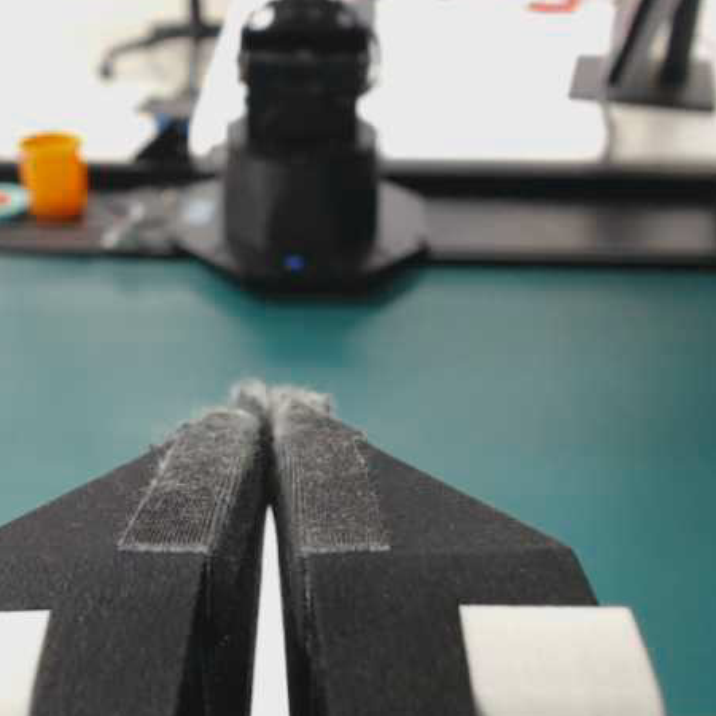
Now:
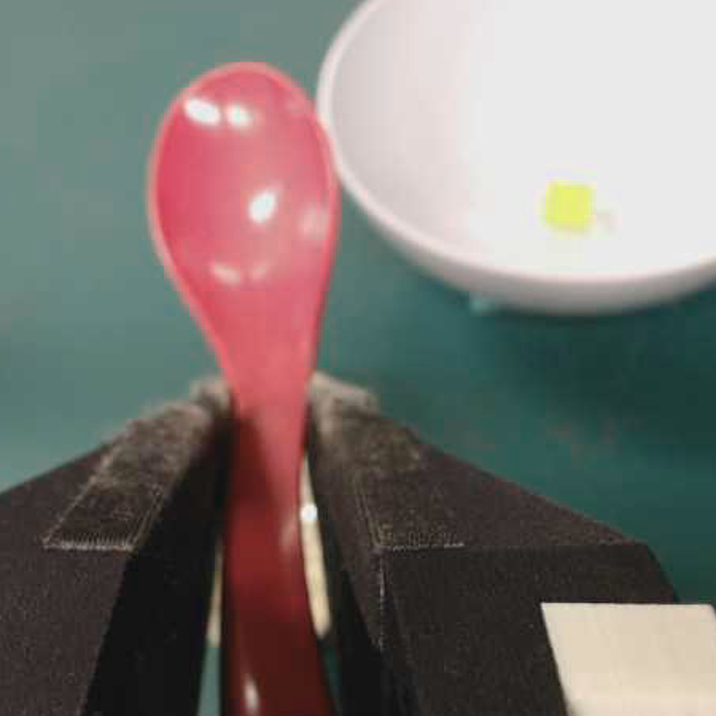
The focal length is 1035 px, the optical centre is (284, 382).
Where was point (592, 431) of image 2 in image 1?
out of view
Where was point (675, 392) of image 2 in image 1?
out of view
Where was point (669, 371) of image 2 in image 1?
out of view
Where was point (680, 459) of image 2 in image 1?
out of view
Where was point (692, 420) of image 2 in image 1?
out of view
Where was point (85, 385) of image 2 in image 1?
out of view
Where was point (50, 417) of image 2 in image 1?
out of view
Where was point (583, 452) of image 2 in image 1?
out of view
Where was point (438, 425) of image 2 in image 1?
out of view
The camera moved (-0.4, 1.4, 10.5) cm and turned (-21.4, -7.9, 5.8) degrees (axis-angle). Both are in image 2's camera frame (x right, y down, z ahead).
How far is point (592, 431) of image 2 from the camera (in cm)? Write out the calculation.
Match in image 1: out of view, so can't triangulate
Depth ≈ 32.3 cm
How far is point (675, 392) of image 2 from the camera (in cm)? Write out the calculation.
Match in image 1: out of view, so can't triangulate
Depth ≈ 32.6 cm
